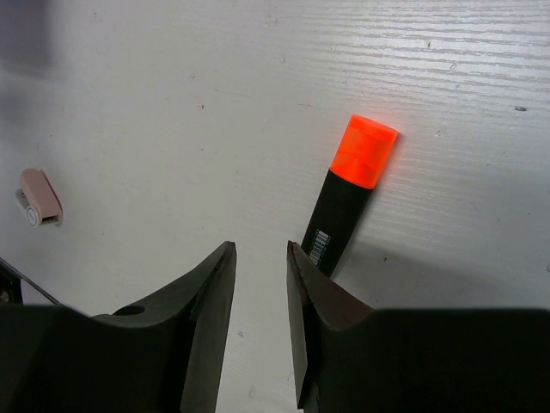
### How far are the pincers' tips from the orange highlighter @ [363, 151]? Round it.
~0.08 m.

